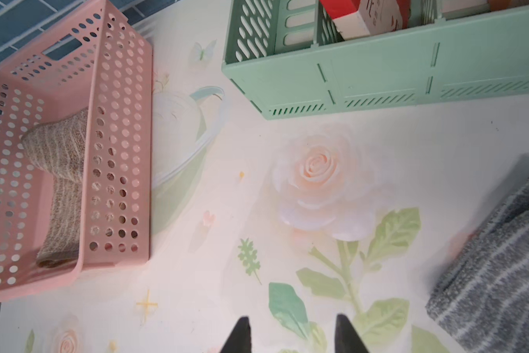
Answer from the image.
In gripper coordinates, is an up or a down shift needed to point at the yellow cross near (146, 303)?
Down
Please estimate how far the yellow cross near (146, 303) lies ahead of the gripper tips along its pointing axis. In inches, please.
6 inches
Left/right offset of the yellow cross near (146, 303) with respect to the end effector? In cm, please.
Left: 16 centimetres
